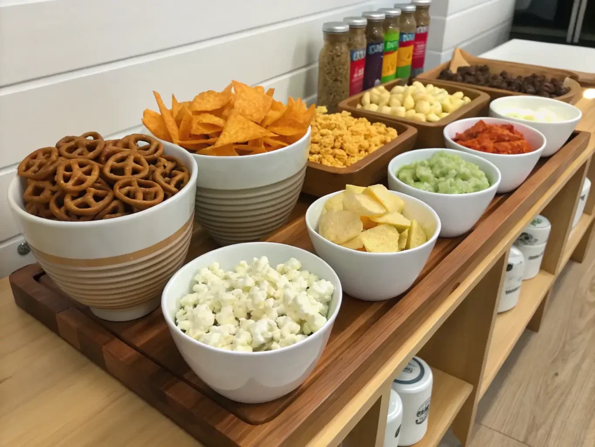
### If I'm looking through this camera, how far away is the spot at pixel (x=494, y=153)?
Around 1.125 m

### Which sits closer to the camera, the wooden square bowl at (x=427, y=128) or the bowl of pretzels at (x=107, y=217), in this frame?
The bowl of pretzels

### So how far away from us is the square wooden dish at (x=504, y=66) in this picture?
Around 1.641 m

### Could you check if the white ceramic bowl at (x=113, y=250) is closer to the camera than 2 m?
Yes

### What depth would a depth sensor at the camera report for the bowl of popcorn at (x=252, y=317)?
Around 0.788 m

### Let me know the depth of the bowl of potato chips at (x=240, y=156).
Around 0.902 m

### Quick one: depth of the spot at pixel (x=44, y=352)?
Around 0.883 m

### How much distance separates the camera from the spot at pixel (x=38, y=350)?
Around 0.887 m

